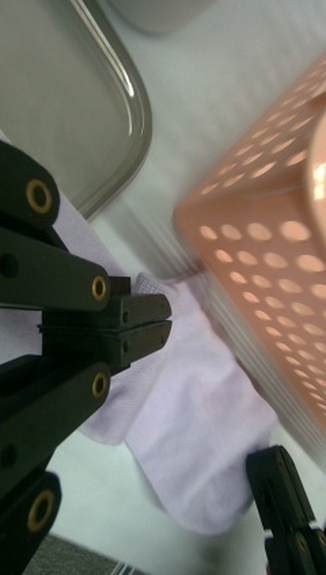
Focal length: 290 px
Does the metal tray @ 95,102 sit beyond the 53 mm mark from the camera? yes
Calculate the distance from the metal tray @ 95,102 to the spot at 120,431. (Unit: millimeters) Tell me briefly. My estimate is 141 mm.
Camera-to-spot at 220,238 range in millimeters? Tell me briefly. Roughly 132 mm from the viewpoint.
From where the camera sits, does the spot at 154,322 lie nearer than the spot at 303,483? yes
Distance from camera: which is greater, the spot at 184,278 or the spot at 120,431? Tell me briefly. I'd go with the spot at 184,278.
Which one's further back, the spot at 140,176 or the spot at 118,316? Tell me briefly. The spot at 140,176 is farther.
